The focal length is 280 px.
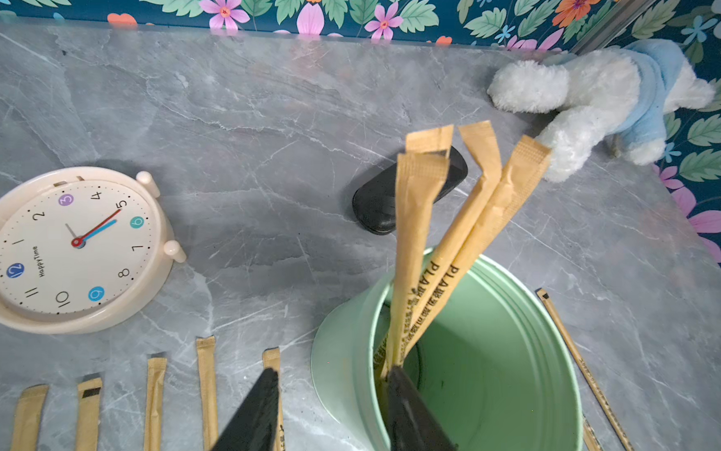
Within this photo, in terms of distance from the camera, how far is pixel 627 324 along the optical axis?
0.37 meters

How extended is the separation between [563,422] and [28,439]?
0.33 m

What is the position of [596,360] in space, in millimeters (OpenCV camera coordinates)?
(266, 144, 339)

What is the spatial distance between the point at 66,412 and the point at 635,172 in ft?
2.57

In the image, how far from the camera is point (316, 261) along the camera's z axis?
0.921 feet

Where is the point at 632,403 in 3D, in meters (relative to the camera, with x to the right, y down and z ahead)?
(0.297, 0.183, 0.332)

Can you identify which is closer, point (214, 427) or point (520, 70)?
point (214, 427)

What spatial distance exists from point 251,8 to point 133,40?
15.5 cm

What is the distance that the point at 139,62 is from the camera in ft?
1.00

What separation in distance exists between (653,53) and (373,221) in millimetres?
467

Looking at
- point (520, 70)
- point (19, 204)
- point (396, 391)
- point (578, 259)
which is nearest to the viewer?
point (396, 391)

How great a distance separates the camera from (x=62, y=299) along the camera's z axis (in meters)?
0.18

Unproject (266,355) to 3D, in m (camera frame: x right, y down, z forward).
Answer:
(-0.083, 0.106, 0.235)

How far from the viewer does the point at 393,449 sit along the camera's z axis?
0.278 feet

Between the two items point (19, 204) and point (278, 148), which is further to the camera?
point (278, 148)

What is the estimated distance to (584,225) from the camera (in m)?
0.42

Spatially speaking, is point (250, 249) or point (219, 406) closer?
point (219, 406)

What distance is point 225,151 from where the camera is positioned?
0.30m

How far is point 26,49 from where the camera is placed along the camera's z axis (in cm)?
27.1

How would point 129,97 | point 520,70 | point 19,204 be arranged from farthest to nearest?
point 520,70, point 129,97, point 19,204

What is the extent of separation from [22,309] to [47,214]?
0.228 ft

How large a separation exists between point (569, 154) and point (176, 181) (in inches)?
19.27

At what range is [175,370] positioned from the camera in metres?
0.21
